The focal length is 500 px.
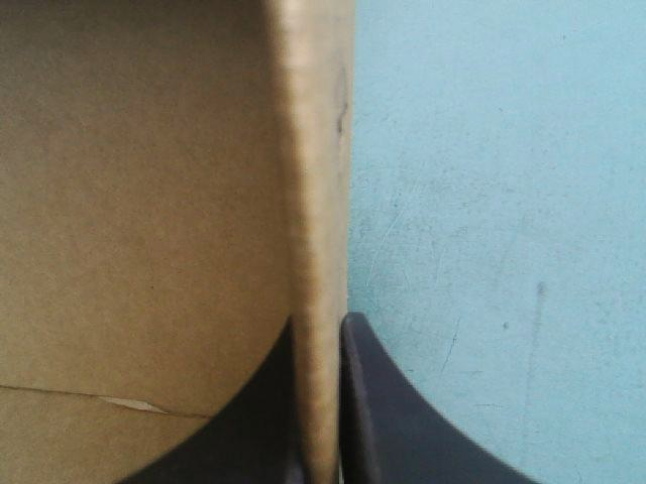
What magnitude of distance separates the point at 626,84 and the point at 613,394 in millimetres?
241

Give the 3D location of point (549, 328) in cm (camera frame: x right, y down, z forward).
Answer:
(15.9, 7.7, 35.1)

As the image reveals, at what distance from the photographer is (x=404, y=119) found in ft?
1.33

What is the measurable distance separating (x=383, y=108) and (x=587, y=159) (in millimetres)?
162

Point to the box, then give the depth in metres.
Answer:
(152, 202), 0.195 metres

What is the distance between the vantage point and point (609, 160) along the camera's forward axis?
0.39m

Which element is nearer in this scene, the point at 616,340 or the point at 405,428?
the point at 405,428

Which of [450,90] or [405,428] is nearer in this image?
[405,428]

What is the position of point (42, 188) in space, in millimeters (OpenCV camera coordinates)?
(-110, -12, 199)

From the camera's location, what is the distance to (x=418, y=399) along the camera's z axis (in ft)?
0.27

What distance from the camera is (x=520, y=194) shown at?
1.252 feet

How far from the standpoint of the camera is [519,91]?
0.41 m

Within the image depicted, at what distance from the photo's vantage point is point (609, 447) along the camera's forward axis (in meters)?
0.33

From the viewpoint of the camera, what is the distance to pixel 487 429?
0.33m

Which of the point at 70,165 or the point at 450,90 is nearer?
the point at 70,165

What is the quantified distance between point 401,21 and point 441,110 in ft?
0.30

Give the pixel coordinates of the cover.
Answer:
[312, 222]

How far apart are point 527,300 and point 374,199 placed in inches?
5.19

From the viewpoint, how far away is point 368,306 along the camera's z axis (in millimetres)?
362
